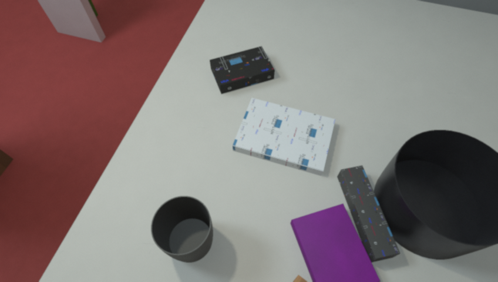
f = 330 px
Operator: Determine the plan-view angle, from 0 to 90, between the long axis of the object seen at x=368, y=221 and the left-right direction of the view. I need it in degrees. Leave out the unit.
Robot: 78
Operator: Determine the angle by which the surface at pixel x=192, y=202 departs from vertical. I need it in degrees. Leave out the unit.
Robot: 2
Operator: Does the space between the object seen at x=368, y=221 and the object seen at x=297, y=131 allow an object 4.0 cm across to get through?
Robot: no
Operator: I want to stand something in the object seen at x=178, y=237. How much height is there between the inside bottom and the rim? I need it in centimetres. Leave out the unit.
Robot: 8.6
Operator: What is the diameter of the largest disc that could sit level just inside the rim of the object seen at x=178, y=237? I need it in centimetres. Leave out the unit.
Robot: 8.2
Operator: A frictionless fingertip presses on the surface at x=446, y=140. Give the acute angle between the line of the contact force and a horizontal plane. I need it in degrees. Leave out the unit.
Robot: 0
